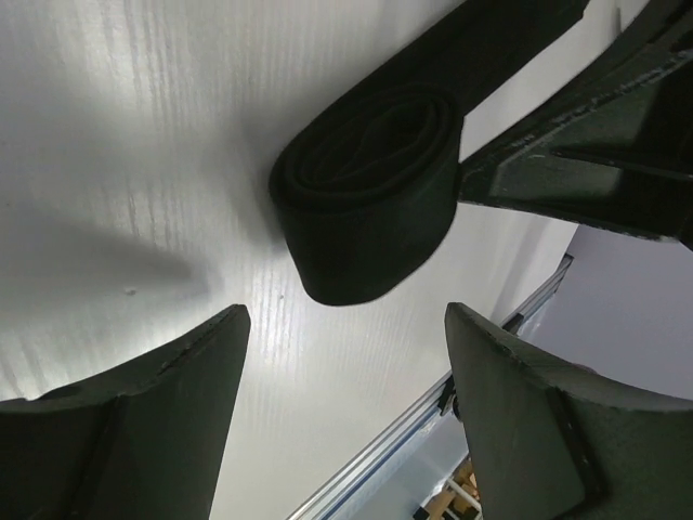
Quick one: how much further out is the spot at pixel (x=567, y=154) than the spot at pixel (x=174, y=198), in centimeters? A rough figure will do.
=> roughly 2 centimeters
Is the roll seen at (x=363, y=206) more remote from the camera than the spot at pixel (x=378, y=379)?
=> no
Quick one: the spot at pixel (x=551, y=52) nearer the lens than the spot at pixel (x=311, y=336)?
=> no
In this image, is the spot at pixel (x=112, y=417) over 10 centimeters away from the camera?
=> no
I want to know how far the spot at pixel (x=153, y=332) is from the camera. Answer in centimeters. A rough figure will do.
=> roughly 15 centimeters
Compute the norm of the vector from the roll seen at (x=363, y=206) to the spot at pixel (x=551, y=52). Answer in centimeters. A rough figure will do.
=> roughly 23 centimeters
